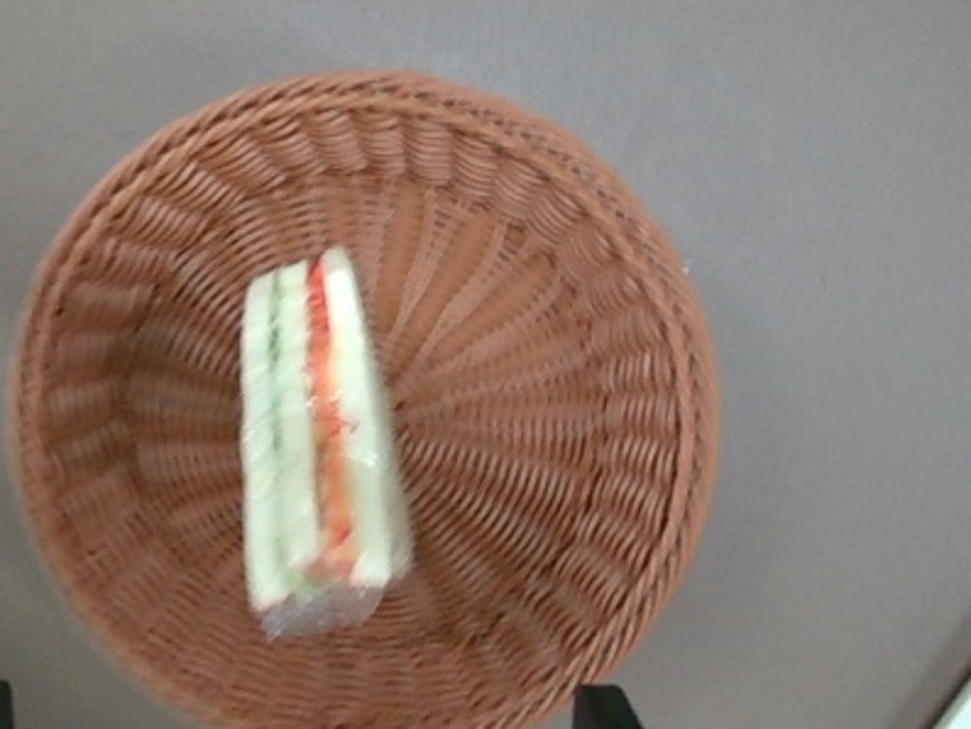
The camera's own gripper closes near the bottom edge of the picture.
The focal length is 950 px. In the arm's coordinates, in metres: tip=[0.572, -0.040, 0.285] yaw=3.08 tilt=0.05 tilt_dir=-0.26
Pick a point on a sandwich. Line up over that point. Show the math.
Sandwich: at (311, 436)
Going straight down, the gripper lands at: (361, 462)
Offset right in the image: about -0.019 m
Offset up in the image: about 0.008 m
Image right, in the arm's axes = (cos(yaw), sin(yaw)) = (cos(3.08), sin(3.08)) = (-0.998, 0.062)
Image up, in the arm's axes = (-sin(yaw), cos(yaw)) = (-0.062, -0.998)
Move = offset right * image right + offset up * image up = -0.019 * (-0.998, 0.062) + 0.008 * (-0.062, -0.998) = (0.018, -0.009) m
New position = tip + move = (0.572, -0.040) + (0.018, -0.009) = (0.590, -0.049) m
Distance to move = sqrt(0.018^2 + (-0.009)^2) = 0.02012 m
Lined up already (within 0.02 m)? 0.02012 >= 0.02, so no
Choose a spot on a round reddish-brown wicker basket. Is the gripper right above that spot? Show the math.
Round reddish-brown wicker basket: at (561, 336)
Going straight down, the gripper lands at: (361, 462)
Offset right in the image: about 0.083 m
Offset up in the image: about 0.036 m
Image right, in the arm's axes = (cos(yaw), sin(yaw)) = (cos(3.08), sin(3.08)) = (-0.998, 0.062)
Image up, in the arm's axes = (-sin(yaw), cos(yaw)) = (-0.062, -0.998)
Move = offset right * image right + offset up * image up = 0.083 * (-0.998, 0.062) + 0.036 * (-0.062, -0.998) = (-0.085, -0.031) m
New position = tip + move = (0.572, -0.040) + (-0.085, -0.031) = (0.487, -0.071) m
Distance to move = sqrt((-0.085)^2 + (-0.031)^2) = 0.090 m
Lined up (within 0.02 m)? 0.090 >= 0.02, so no
